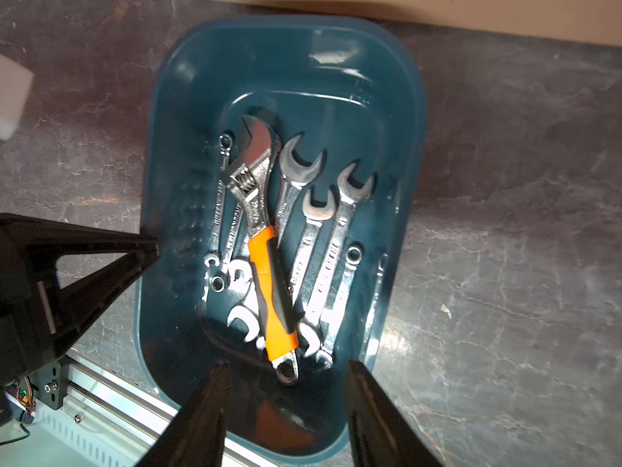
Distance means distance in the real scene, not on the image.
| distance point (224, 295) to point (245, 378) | 68 mm. |
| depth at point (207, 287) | 240 mm. |
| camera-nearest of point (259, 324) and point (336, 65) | Point (336, 65). |
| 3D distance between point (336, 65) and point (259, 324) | 196 mm. |
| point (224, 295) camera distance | 238 mm. |
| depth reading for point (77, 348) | 296 mm. |
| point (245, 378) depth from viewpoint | 222 mm. |
